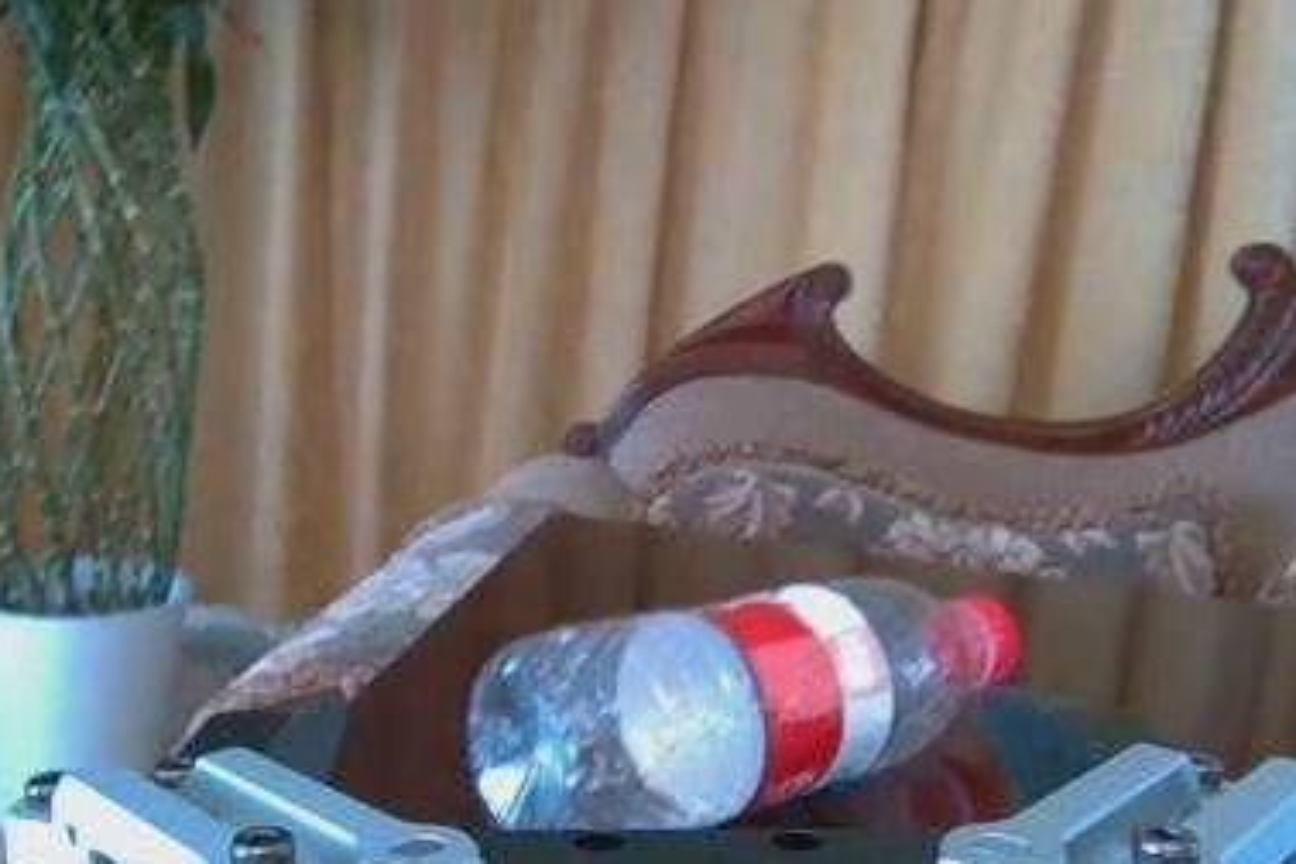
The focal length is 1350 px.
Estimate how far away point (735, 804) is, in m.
0.38
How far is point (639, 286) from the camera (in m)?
2.40
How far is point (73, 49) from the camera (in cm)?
180.1
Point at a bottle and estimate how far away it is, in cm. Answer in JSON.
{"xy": [738, 701], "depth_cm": 37.6}
